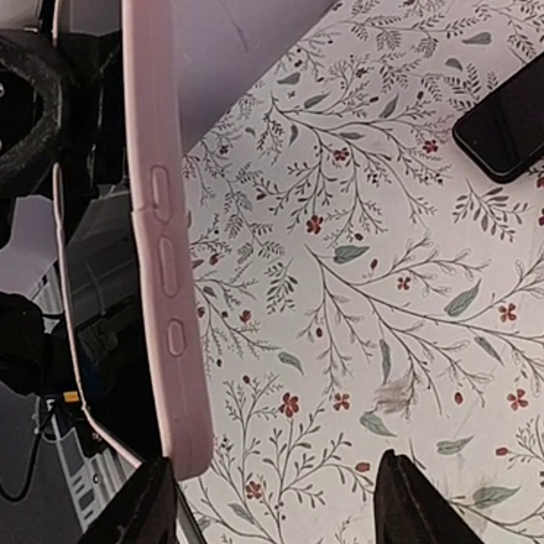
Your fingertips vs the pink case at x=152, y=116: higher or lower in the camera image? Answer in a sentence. The fingertips are lower in the camera image.
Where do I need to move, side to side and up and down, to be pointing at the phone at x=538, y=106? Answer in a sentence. Depth aside, aligning with the phone at x=538, y=106 needs a move of 22.2 centimeters right and 2.4 centimeters up.
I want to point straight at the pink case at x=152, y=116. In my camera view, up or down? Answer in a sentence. For the jaws to point directly at the pink case, the camera frame direction is up.
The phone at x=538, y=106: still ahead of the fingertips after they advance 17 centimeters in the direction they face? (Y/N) Y
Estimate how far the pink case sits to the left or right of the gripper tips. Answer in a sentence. Seen from the wrist camera, the pink case is offset from the fingertips by 2.4 centimeters left.
